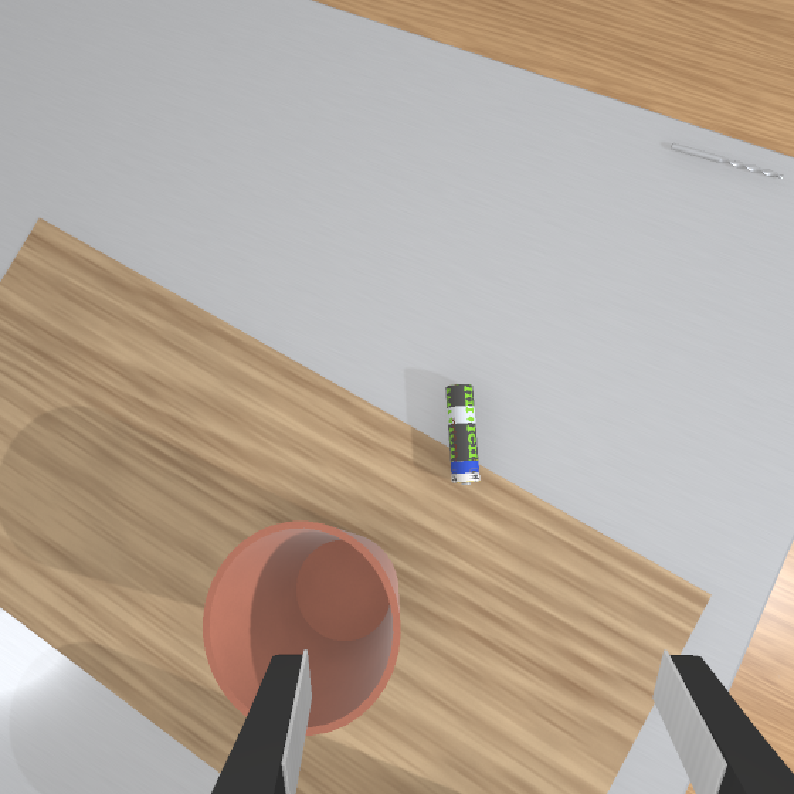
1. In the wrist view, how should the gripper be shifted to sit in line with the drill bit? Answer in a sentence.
It needs 0.150 m right and 0.099 m up.
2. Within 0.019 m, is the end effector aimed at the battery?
No.
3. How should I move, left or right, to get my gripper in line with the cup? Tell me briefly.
Going by the photo, left.
